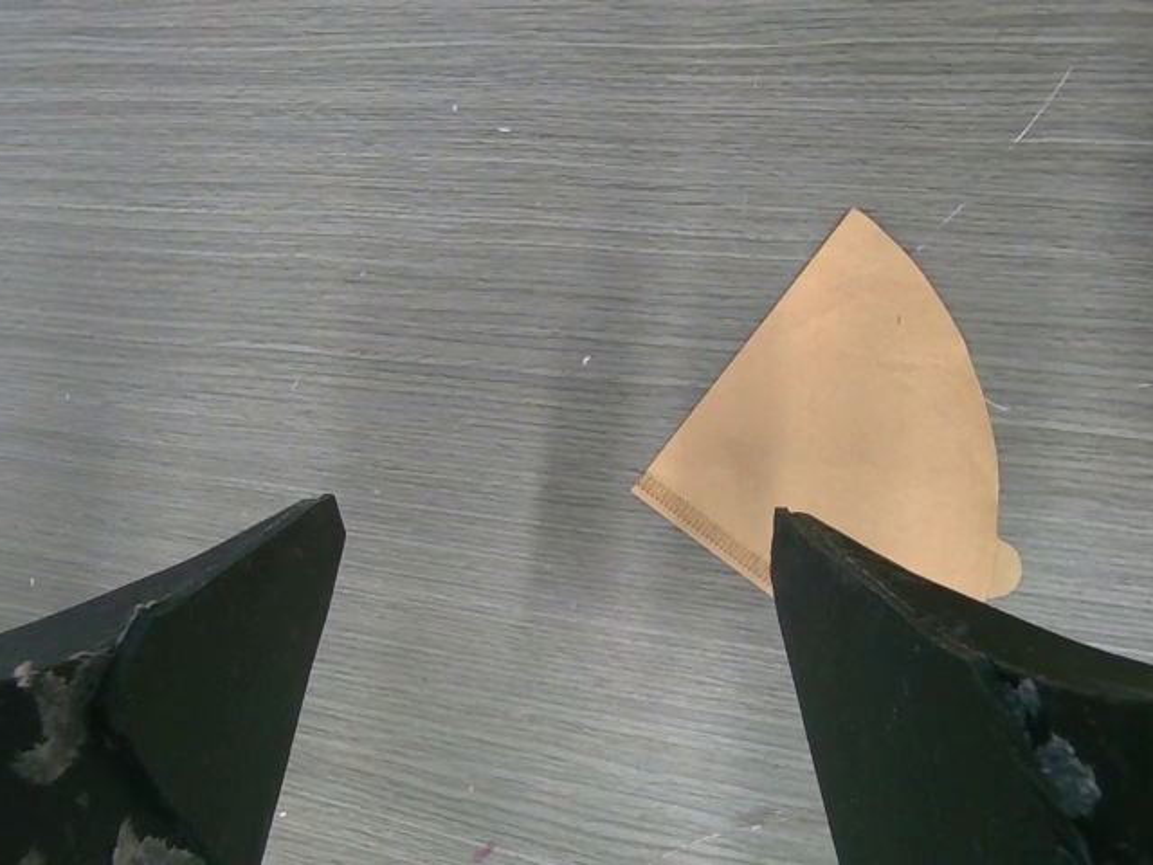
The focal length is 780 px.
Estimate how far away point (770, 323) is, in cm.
26.0
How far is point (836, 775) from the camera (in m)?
0.11
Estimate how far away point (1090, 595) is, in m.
0.24
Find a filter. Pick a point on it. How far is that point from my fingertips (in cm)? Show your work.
Where the fingertips would meet: at (550, 523), depth: about 14.9 cm
Filter: at (853, 424), depth: about 25.2 cm
Forward = object depth - fingertip depth = 25.2 - 14.9 = 10.3 cm
Right of the fingertips: about 9.6 cm
Down from the fingertips: about -2.0 cm
Distance = sqrt(forward^2 + right^2 + down^2) = sqrt(10.3^2 + 9.6^2 + (-2.0)^2) = 14.2 cm
